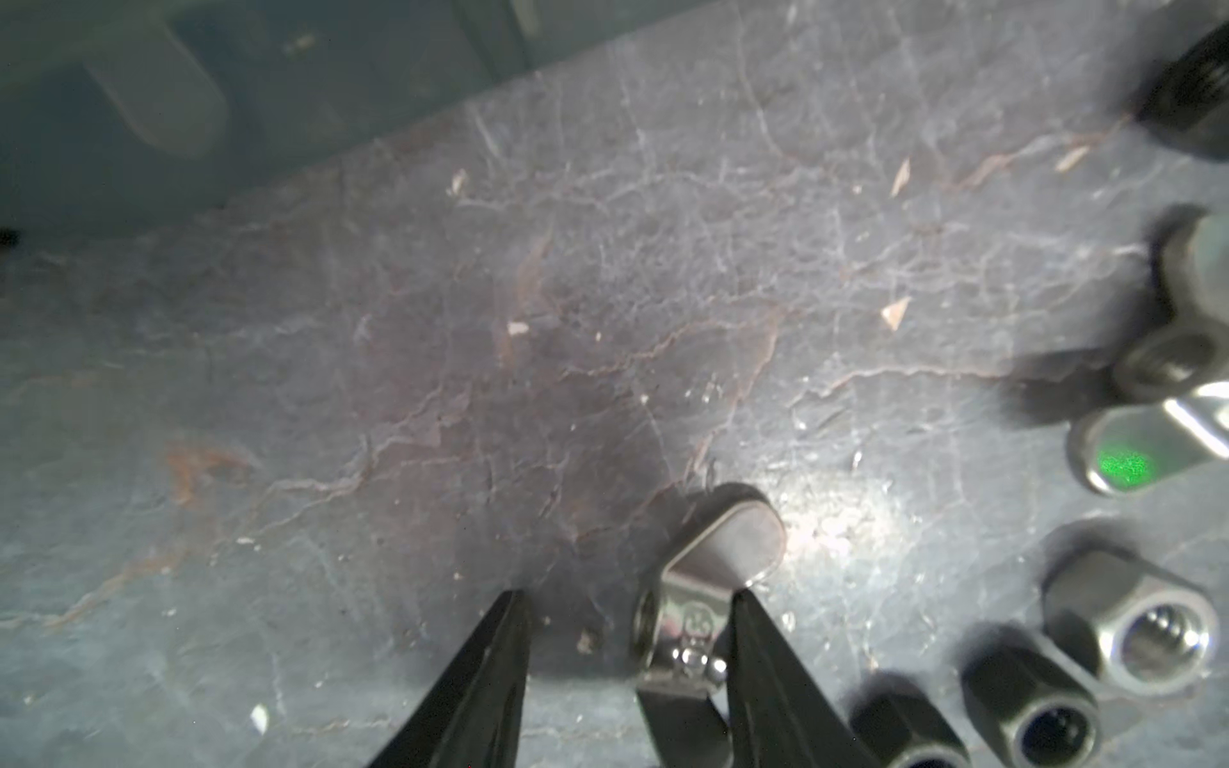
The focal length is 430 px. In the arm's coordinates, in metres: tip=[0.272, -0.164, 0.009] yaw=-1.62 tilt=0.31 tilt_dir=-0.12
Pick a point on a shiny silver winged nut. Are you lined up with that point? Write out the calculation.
Shiny silver winged nut: pixel (725, 544)
Spot straight below the gripper: (618, 609)
Error right in the picture: about 0.023 m
Error up in the picture: about 0.016 m
Picture right, in the arm's axes = (cos(yaw), sin(yaw)) = (cos(-1.62), sin(-1.62)) = (-0.049, -0.999)
Picture up, in the arm's axes = (-sin(yaw), cos(yaw)) = (0.999, -0.049)
Move = error right * picture right + error up * picture up = 0.023 * (-0.049, -0.999) + 0.016 * (0.999, -0.049) = (0.015, -0.024) m
Goal = tip + move = (0.272, -0.164) + (0.015, -0.024) = (0.287, -0.188) m
Distance to move = sqrt(0.015^2 + (-0.024)^2) = 0.028 m
Lined up (within 0.02 m)? 0.028 >= 0.02, so no
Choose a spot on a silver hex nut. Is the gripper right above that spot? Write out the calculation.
Silver hex nut: pixel (1130, 632)
Spot straight below the gripper: (618, 609)
Error right in the picture: about 0.110 m
Error up in the picture: about -0.001 m
Picture right, in the arm's axes = (cos(yaw), sin(yaw)) = (cos(-1.62), sin(-1.62)) = (-0.049, -0.999)
Picture up, in the arm's axes = (-sin(yaw), cos(yaw)) = (0.999, -0.049)
Move = error right * picture right + error up * picture up = 0.110 * (-0.049, -0.999) + (-0.001) * (0.999, -0.049) = (-0.006, -0.110) m
Goal = tip + move = (0.272, -0.164) + (-0.006, -0.110) = (0.266, -0.274) m
Distance to move = sqrt((-0.006)^2 + (-0.110)^2) = 0.110 m
Lined up (within 0.02 m)? 0.110 >= 0.02, so no
